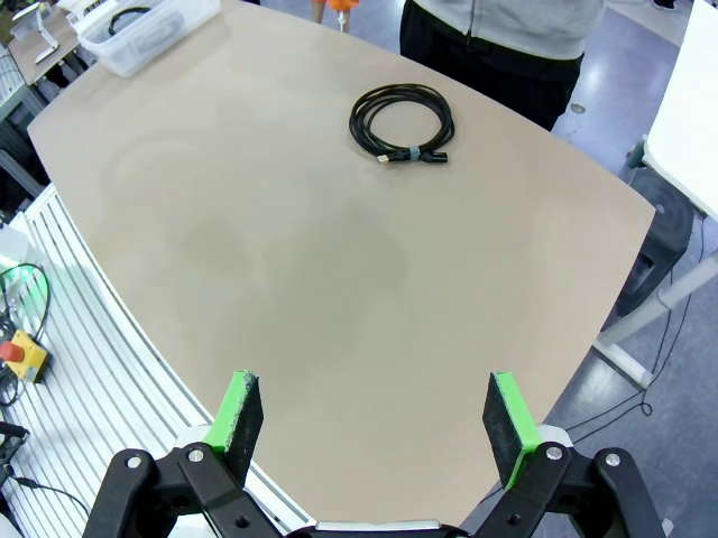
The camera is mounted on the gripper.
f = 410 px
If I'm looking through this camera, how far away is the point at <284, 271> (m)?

~0.490 m

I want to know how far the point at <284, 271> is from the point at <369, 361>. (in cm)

~15.2 cm

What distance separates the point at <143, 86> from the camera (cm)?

~69.2 cm

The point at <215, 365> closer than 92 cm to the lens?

yep

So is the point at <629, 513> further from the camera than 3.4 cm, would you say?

yep

